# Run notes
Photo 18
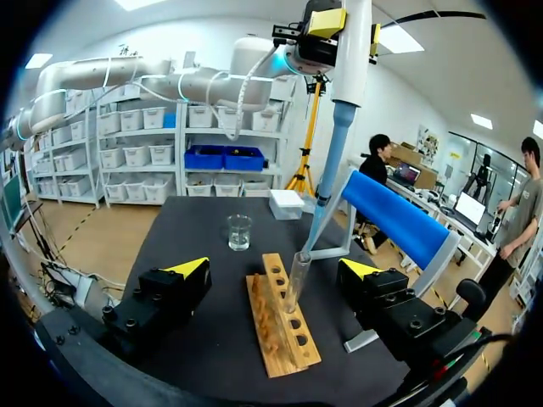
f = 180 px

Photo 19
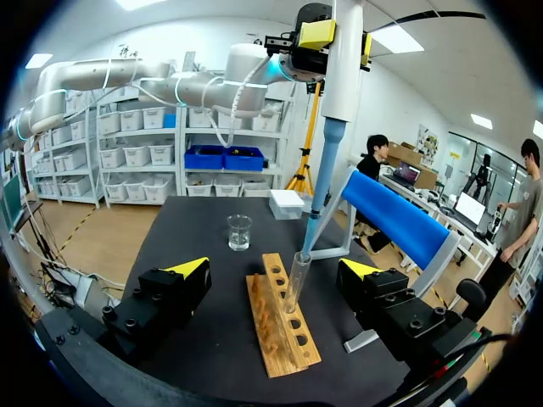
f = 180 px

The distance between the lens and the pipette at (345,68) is 0.094 meters.
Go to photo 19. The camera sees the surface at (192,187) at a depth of 1.815 meters.
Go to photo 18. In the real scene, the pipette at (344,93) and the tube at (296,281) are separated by 0.204 meters, point to point.
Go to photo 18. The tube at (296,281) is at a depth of 0.204 meters.
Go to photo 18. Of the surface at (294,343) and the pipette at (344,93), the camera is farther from the surface at (294,343).
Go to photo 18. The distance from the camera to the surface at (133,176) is 1.800 meters.
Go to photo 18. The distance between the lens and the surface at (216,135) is 2.142 meters.
